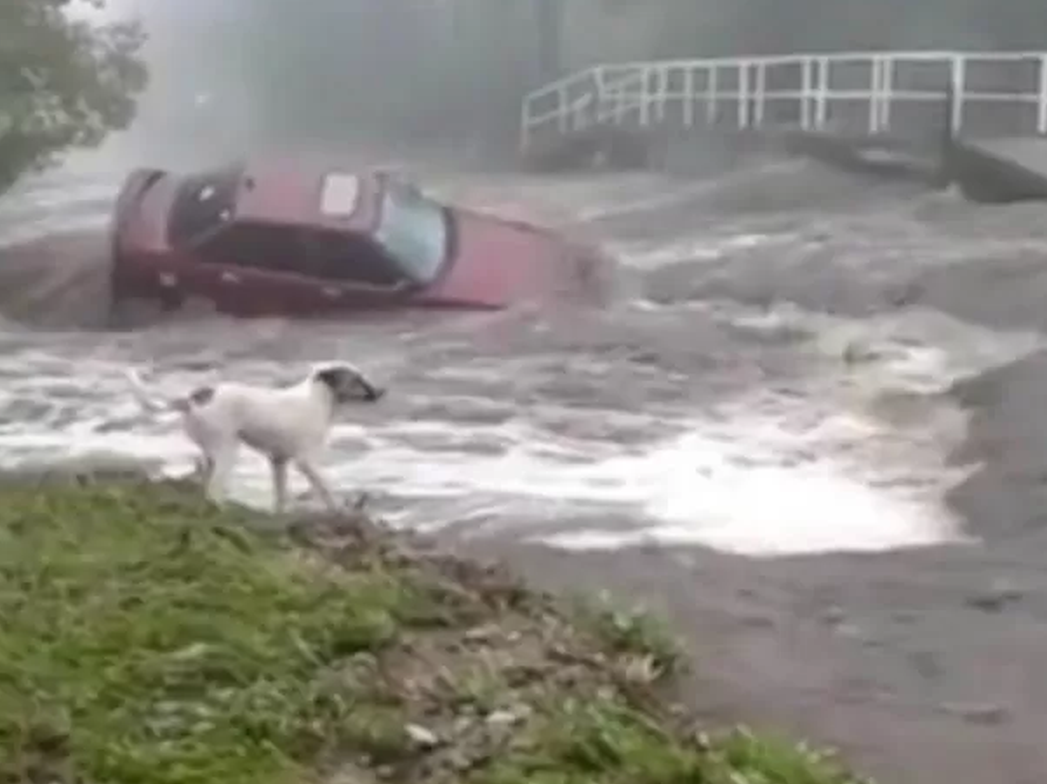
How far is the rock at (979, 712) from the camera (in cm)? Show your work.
Endpoints: (942, 709), (1008, 712)
Physical span ≈ 18.7 cm
Span in pixels = √((1008 - 942)² + (712 - 709)²) = 66 px
Focal length ≈ 2240 px
Depth = focal length · physical span / span in pixels = 2240 · 18.7 / 66 = 634.7 cm
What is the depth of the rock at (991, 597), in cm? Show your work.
Endpoints: (969, 606), (1018, 582)
Physical span ≈ 19.7 cm
Span in pixels = √((1018 - 969)² + (606 - 582)²) = 55 px
Depth = focal length · physical span / span in pixels = 2240 · 19.7 / 55 = 802.3 cm
